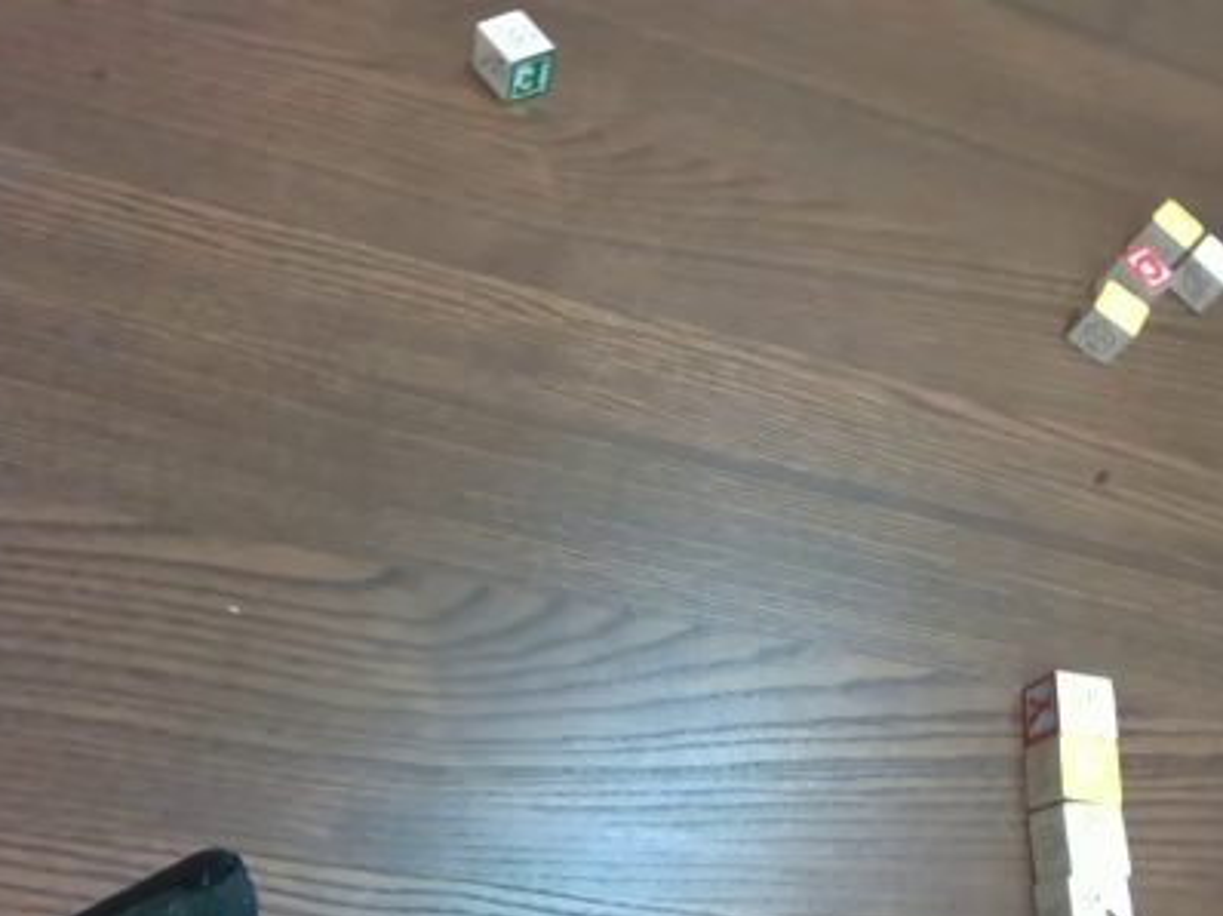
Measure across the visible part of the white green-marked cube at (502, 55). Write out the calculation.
True size ≈ 4.2 cm
Endpoints: (474, 55), (554, 55)
Size in pixels = 554 − 474 = 80 px
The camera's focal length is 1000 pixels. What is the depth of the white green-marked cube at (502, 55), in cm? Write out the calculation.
Distance = focal length × true size / size in pixels = 1000 × 4.2 / 80 = 52.5 cm
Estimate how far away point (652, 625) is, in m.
0.442
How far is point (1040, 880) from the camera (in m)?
0.443
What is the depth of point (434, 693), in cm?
40.0
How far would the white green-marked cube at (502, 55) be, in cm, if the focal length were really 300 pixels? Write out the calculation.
Distance = focal length × true size / size in pixels = 300 × 4.2 / 80 = 15.8 cm
